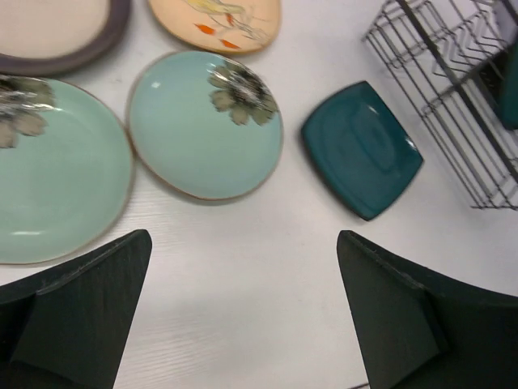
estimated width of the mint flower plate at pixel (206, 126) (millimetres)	198
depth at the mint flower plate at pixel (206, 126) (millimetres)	409
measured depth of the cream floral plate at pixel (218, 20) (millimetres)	444
